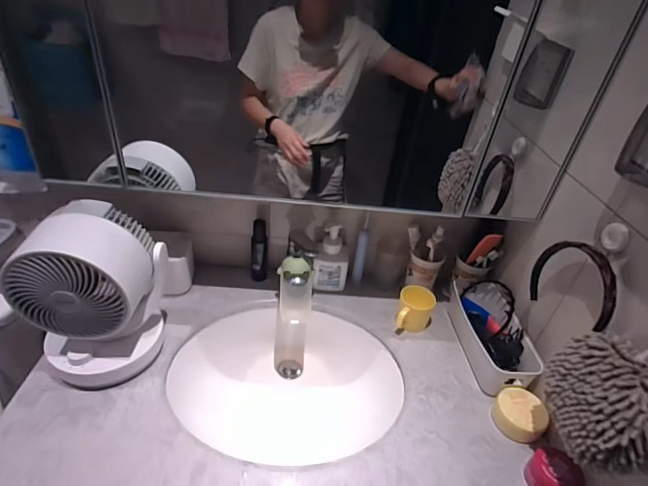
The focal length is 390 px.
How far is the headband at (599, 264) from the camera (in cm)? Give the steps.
Edges: (532, 266), (616, 307)
Real size ≈ 15.2 cm
Size in pixels = √((616 − 532)² + (307 − 266)²) = 93 px
Distance from the camera = focal length × real size / size in pixels = 390 × 15.2 / 93 = 63.7 cm
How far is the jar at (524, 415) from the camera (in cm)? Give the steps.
Edges: (491, 416), (549, 416)
Real size ≈ 10.6 cm
Size in pixels = 549 − 491 = 58 px
Distance from the camera = focal length × real size / size in pixels = 390 × 10.6 / 58 = 71.3 cm
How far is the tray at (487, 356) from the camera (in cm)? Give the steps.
Edges: (454, 279), (501, 389)
Real size ≈ 25.9 cm
Size in pixels = √((501 − 454)² + (389 − 279)²) = 120 px
Distance from the camera = focal length × real size / size in pixels = 390 × 25.9 / 120 = 84.2 cm
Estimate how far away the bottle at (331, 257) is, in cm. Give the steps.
Edges: (333, 225), (333, 291)
Real size ≈ 16.0 cm
Size in pixels = 291 − 225 = 66 px
Distance from the camera = focal length × real size / size in pixels = 390 × 16.0 / 66 = 94.5 cm
